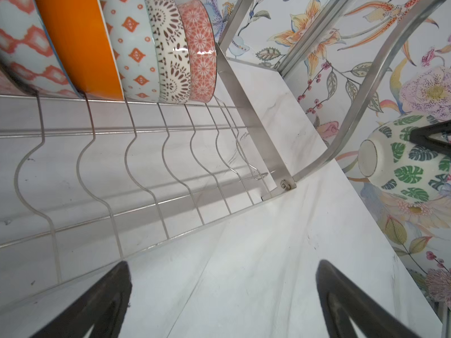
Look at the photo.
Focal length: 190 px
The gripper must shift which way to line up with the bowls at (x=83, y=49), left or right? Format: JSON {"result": "left"}
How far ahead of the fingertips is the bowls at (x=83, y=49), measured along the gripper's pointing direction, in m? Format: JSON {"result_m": 0.111}
